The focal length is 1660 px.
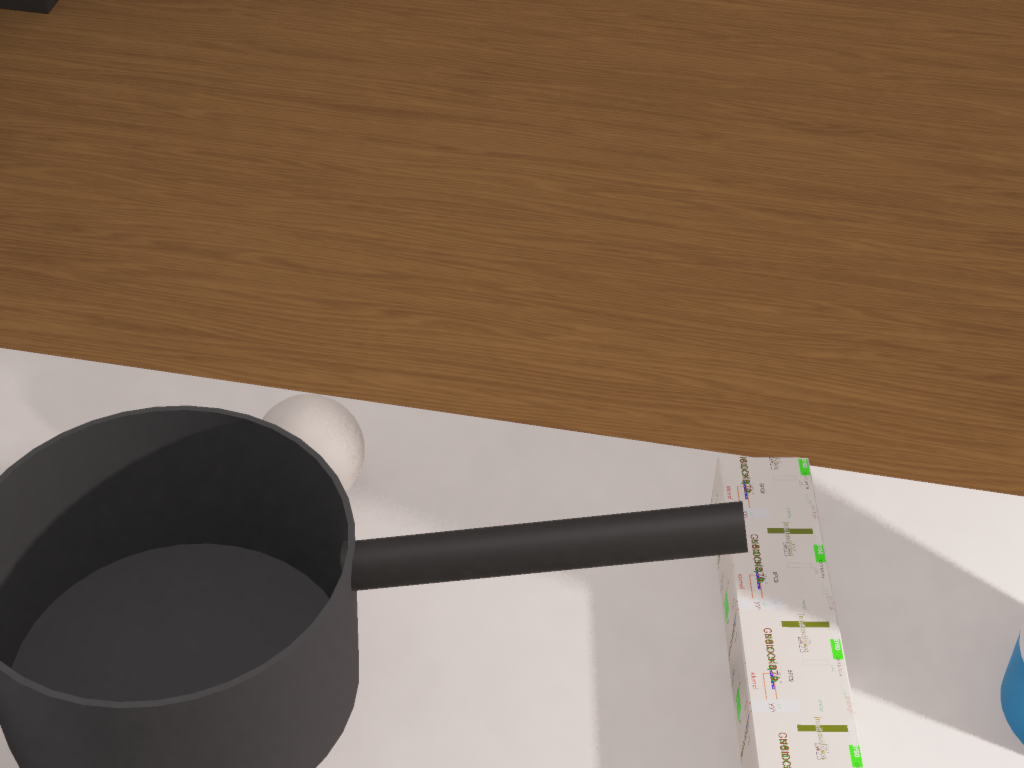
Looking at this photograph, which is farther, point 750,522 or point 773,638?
point 750,522

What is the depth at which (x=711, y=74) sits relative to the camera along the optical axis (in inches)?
97.39

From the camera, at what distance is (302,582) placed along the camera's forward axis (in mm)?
815

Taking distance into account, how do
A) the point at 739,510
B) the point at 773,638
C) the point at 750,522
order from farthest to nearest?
the point at 750,522 → the point at 773,638 → the point at 739,510

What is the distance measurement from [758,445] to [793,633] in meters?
1.170

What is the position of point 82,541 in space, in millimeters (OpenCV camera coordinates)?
(-207, 76, 801)

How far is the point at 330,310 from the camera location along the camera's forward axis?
6.795 feet

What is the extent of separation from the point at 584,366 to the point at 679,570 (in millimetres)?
1180

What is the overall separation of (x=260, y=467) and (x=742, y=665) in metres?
0.242

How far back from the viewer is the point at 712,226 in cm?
220.8

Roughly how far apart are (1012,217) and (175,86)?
1.197m

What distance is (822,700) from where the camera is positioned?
0.728 m

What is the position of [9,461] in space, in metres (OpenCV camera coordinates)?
(-0.265, 0.041, 0.877)

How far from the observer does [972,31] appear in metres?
2.574

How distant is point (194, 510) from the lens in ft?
2.678

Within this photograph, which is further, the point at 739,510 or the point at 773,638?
the point at 773,638

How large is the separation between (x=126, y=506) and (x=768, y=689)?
0.317m

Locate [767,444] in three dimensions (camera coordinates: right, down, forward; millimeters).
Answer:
(294, 70, 1914)

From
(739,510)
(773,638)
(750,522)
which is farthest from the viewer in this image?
(750,522)

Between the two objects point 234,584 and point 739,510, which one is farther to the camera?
point 234,584

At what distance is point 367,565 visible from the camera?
2.324 ft

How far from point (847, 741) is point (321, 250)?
1.531 metres

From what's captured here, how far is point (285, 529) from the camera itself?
0.807 meters
